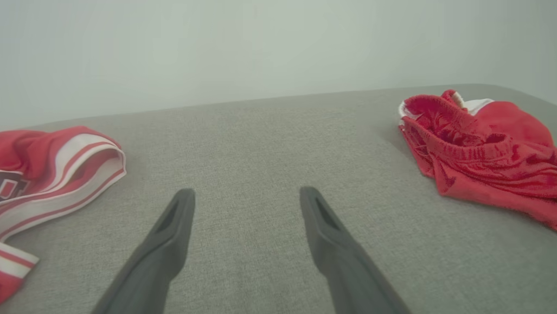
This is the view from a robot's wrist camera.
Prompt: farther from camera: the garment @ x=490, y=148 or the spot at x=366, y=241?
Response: The garment @ x=490, y=148

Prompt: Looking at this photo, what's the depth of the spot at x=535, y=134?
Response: 283 mm

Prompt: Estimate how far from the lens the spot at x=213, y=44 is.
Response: 532 mm

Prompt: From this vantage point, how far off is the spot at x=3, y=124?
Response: 478 mm

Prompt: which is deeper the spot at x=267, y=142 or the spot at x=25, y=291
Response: The spot at x=267, y=142

